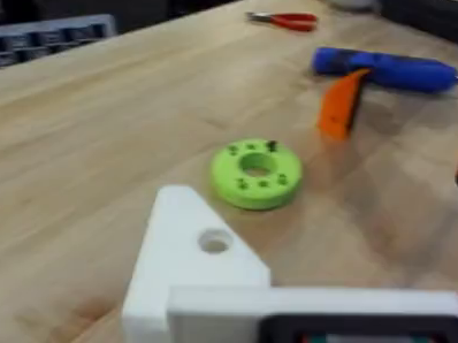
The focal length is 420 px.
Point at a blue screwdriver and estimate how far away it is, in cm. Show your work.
Location: (414, 74)
Endpoints: (389, 86), (394, 55)
Apparent span = sqrt((394 - 389)^2 + (86 - 55)^2) = 31 px
True span ≈ 4.3 cm
Distance from the camera = focal length * true span / apparent span = 420 * 4.3 / 31 = 58.3 cm
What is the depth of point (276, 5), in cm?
85.7
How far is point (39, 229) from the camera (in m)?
0.353
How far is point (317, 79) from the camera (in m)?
0.610
